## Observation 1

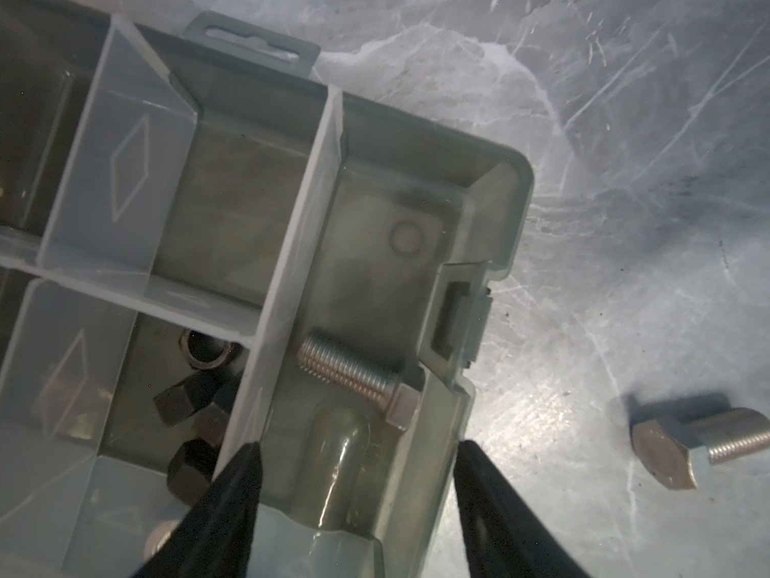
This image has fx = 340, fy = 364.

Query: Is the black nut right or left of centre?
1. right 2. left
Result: 2. left
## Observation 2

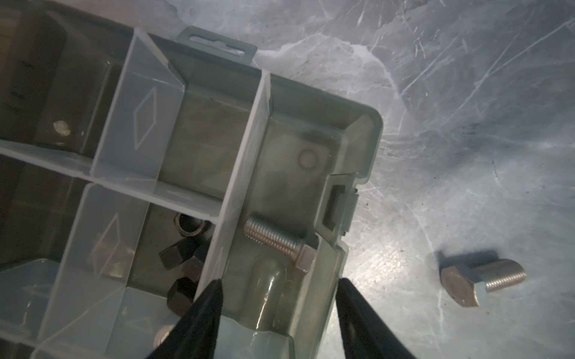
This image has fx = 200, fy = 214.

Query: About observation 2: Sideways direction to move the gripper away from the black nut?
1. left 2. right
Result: 2. right
